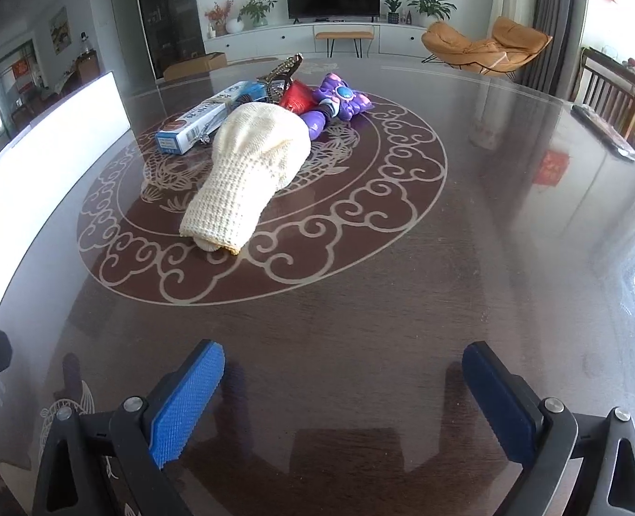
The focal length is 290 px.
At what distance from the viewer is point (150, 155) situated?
0.846ft

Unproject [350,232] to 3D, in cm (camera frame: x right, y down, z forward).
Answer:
(1.8, -1.5, 16.1)

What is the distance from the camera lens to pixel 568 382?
0.089 meters

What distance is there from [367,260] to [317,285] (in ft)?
0.096

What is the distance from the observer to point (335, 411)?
0.335ft

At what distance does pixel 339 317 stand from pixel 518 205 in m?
0.153

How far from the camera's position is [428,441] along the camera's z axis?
3.51 inches

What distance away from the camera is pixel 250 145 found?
0.509ft

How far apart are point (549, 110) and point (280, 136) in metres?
0.461

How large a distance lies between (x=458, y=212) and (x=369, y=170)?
7.0cm

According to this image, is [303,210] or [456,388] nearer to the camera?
[456,388]

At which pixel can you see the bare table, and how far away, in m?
[498,219], 0.159 m

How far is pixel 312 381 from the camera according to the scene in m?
0.111

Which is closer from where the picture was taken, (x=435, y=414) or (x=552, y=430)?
(x=552, y=430)

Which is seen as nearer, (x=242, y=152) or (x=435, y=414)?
(x=435, y=414)

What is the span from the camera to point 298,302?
135mm

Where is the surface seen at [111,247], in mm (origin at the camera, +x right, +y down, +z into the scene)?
(-154, -9, 174)

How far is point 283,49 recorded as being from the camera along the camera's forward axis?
89.16 inches
